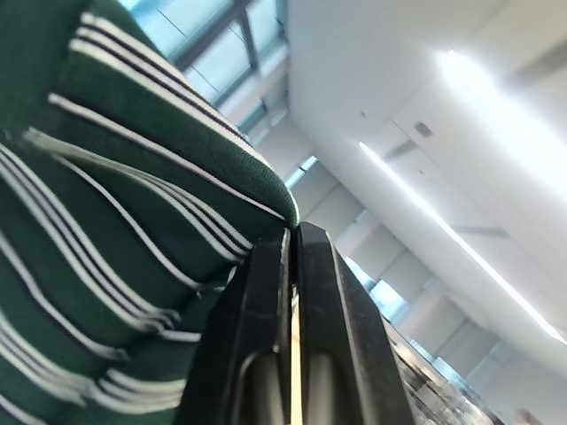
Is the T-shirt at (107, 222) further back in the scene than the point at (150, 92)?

yes

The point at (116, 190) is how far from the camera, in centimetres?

~9.4 centimetres

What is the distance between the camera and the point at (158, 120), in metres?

~0.075 metres

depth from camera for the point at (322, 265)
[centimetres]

~7.0 centimetres

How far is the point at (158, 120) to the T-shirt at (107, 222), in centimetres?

~4.6 centimetres

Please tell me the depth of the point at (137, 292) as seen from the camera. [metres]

~0.101 metres

